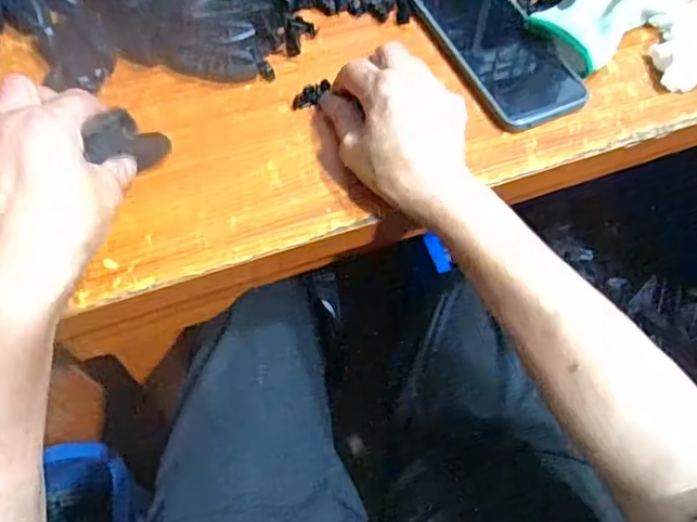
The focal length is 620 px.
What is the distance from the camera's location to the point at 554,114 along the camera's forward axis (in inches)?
18.30

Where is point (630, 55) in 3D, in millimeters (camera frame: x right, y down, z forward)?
(234, -171, 501)

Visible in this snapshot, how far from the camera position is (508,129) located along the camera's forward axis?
1.504 ft

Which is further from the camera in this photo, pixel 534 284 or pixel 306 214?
pixel 306 214

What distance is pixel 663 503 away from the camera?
0.308 metres

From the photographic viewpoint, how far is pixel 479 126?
461 mm

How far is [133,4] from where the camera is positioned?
483mm

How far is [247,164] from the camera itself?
444 millimetres

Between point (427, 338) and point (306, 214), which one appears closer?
point (306, 214)

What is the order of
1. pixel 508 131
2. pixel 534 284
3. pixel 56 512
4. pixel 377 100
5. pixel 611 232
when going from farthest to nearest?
pixel 611 232
pixel 56 512
pixel 508 131
pixel 377 100
pixel 534 284

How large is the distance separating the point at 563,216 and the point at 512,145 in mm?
508

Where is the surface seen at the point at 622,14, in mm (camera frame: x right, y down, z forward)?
(226, -203, 496)

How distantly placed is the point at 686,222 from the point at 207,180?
2.052 feet

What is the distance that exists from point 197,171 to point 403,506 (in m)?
0.307

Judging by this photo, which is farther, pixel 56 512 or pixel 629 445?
pixel 56 512

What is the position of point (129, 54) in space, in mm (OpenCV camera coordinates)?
(-168, -159, 483)

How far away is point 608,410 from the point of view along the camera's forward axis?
328 mm

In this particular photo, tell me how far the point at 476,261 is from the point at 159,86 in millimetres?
279

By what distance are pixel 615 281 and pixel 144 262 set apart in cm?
70.3

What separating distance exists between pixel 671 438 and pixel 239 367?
0.300 m

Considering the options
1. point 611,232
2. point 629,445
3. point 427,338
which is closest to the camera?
point 629,445

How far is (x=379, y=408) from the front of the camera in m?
0.532

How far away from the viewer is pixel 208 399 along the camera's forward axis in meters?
0.463
